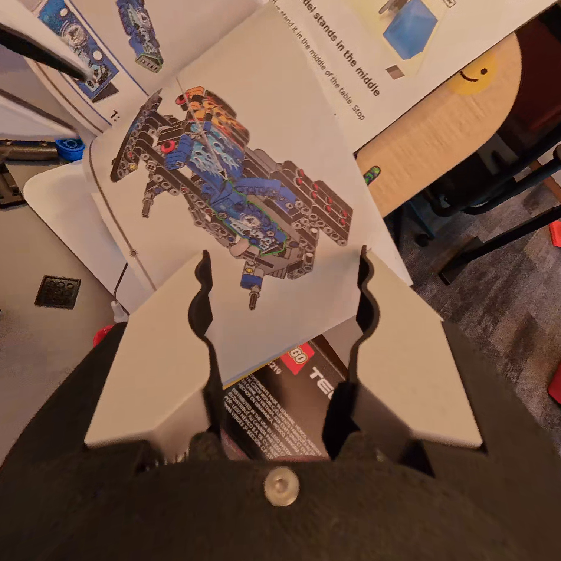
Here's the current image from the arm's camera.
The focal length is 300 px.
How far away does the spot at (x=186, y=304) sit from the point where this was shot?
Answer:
9.6 centimetres
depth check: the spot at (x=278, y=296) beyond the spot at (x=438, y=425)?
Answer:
yes
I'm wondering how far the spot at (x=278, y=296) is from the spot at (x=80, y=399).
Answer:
9.6 centimetres
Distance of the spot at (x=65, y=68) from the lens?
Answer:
12.4 centimetres
